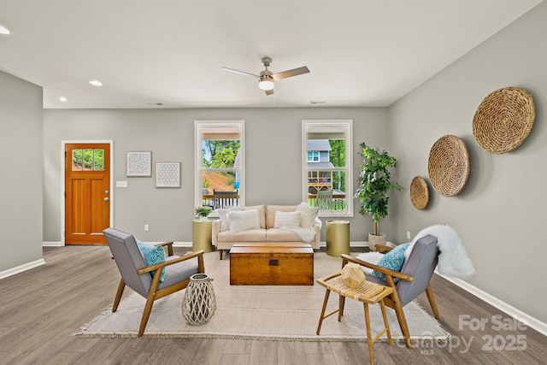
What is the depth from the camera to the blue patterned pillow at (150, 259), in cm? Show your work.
Edge pixels: (142, 241), (161, 282)
Actual size across the view: about 40.5 cm
Apparent size = sqrt((161 - 142)^2 + (282 - 241)^2) = 45 px
Focal length: about 270 px
Depth = focal length * actual size / apparent size = 270 * 40.5 / 45 = 243.0 cm
